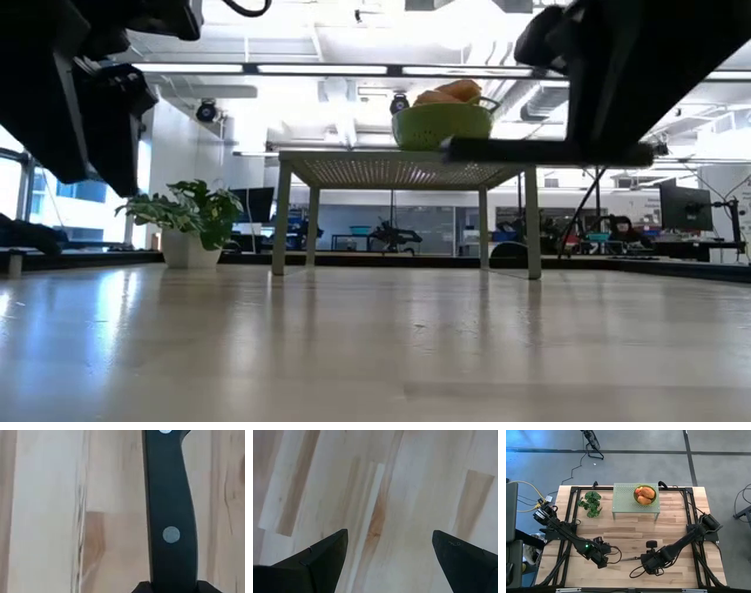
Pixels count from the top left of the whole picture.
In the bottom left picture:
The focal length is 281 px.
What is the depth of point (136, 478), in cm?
18.3
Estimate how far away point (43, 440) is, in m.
0.174
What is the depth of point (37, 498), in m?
0.173
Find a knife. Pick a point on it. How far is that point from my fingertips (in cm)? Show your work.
Where the fingertips would meet: pixel (177, 592), depth ~ 10.9 cm
Knife: pixel (170, 517), depth ~ 9.8 cm
Ahead = object depth - fingertip depth = 9.8 - 10.9 = -1.1 cm
Right of the fingertips ~ -0.3 cm
Down from the fingertips ~ -2.8 cm
Distance = sqrt(ahead**2 + right**2 + down**2) = sqrt((-1.1)**2 + (-0.3)**2 + (-2.8)**2) = 3.0 cm
